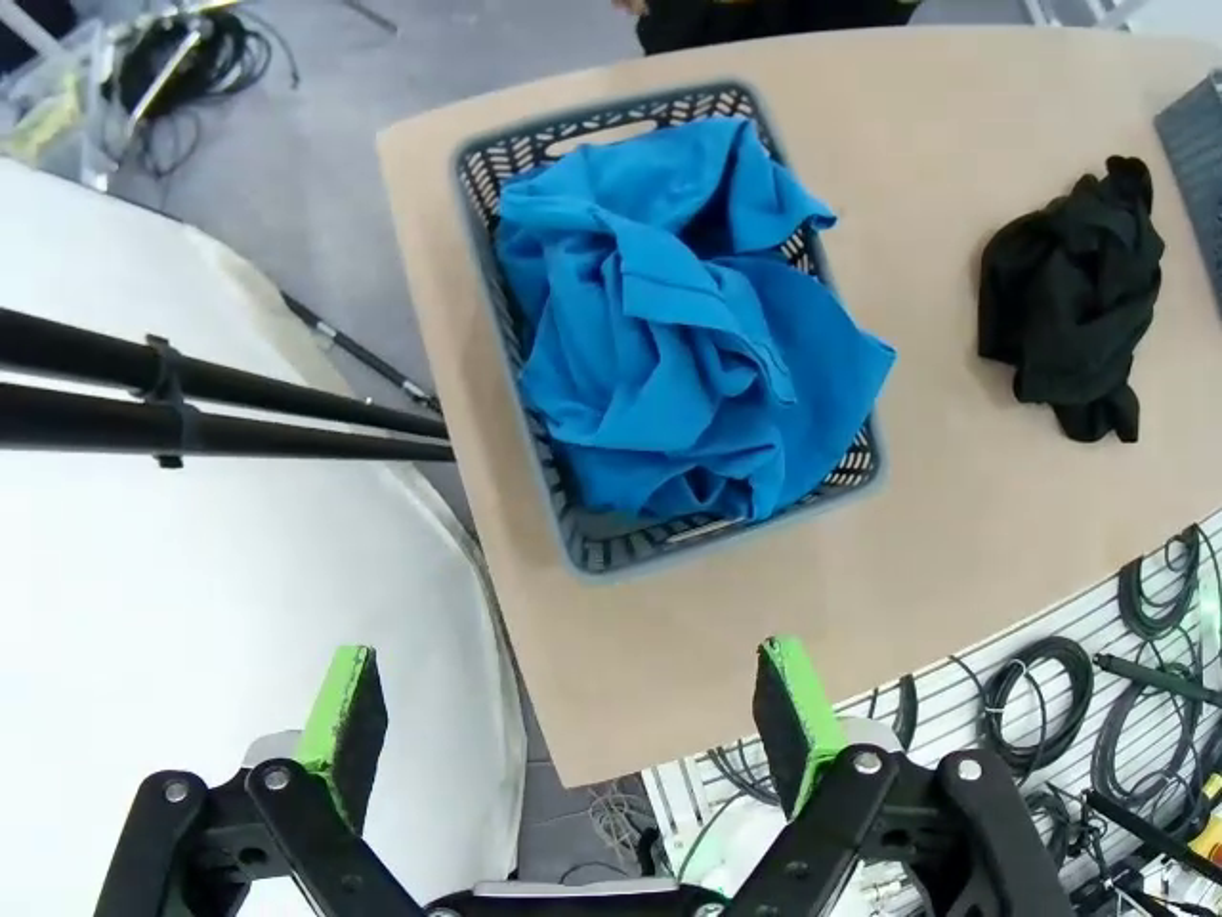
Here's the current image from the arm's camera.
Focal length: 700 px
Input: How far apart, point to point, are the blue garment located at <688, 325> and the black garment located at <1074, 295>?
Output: approx. 0.369 m
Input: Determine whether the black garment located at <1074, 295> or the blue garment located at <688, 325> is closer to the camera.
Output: the blue garment
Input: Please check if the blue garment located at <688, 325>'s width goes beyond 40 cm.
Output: no
